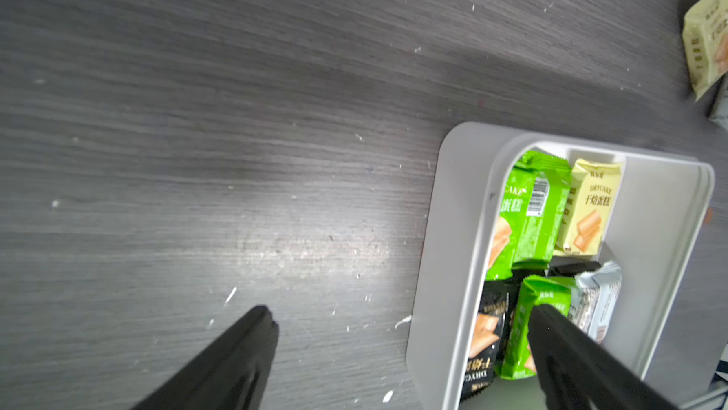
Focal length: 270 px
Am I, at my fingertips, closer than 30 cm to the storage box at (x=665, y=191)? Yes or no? Yes.
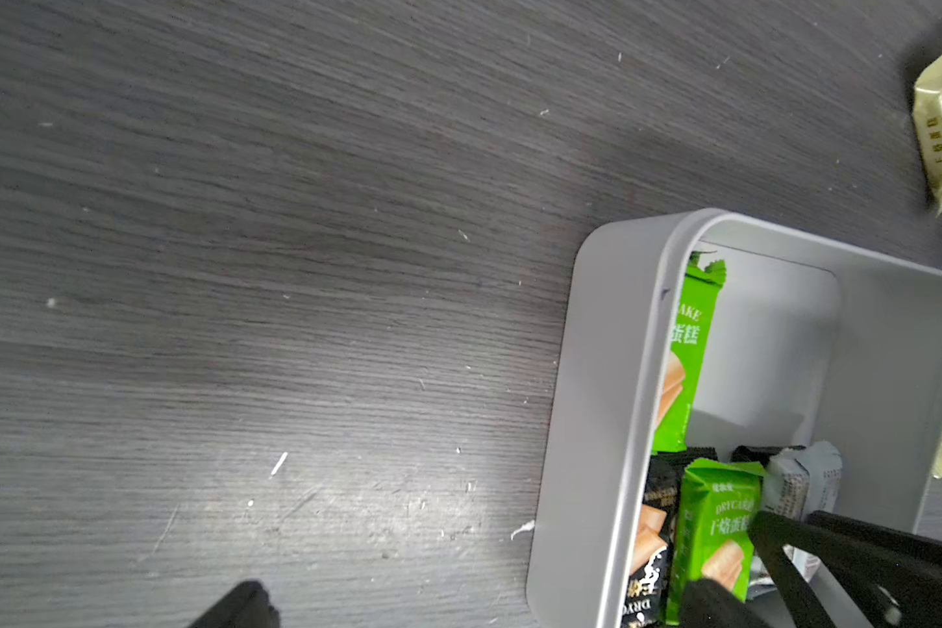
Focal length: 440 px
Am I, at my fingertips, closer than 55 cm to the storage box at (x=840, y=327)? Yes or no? Yes.
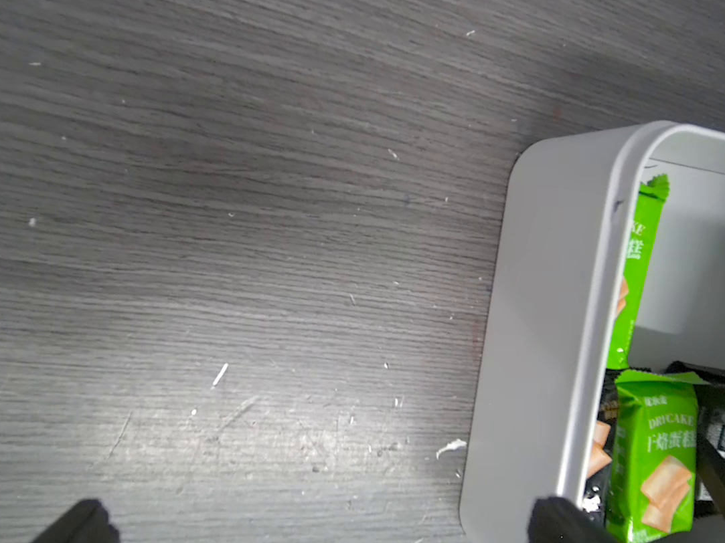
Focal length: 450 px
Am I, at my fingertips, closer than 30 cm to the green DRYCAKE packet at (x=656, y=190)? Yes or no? Yes.
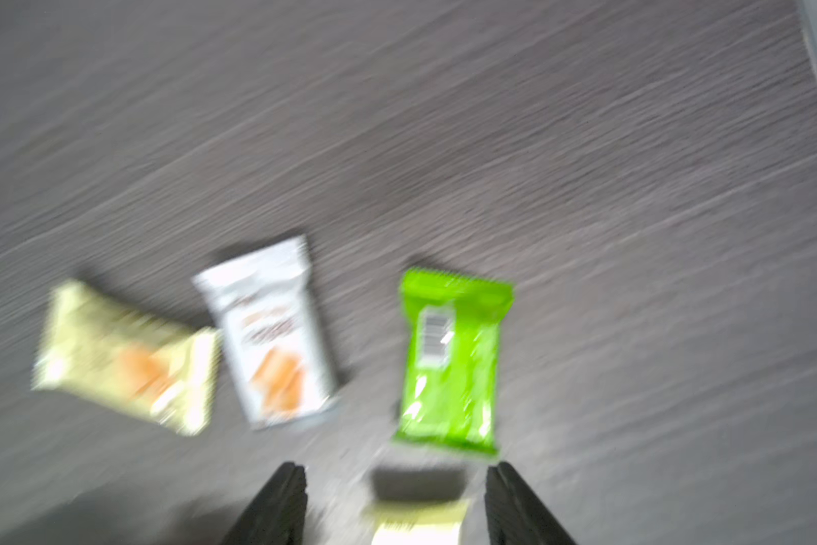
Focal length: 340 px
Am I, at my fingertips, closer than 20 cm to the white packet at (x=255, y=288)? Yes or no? Yes.
